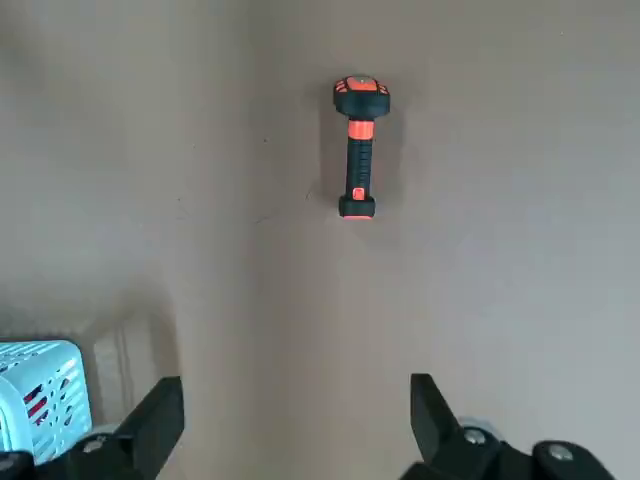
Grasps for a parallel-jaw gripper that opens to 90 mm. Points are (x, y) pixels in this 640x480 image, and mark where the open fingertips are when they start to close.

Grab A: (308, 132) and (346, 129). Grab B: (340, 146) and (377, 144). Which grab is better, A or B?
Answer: B

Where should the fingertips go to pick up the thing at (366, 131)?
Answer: [[339, 149], [377, 148]]

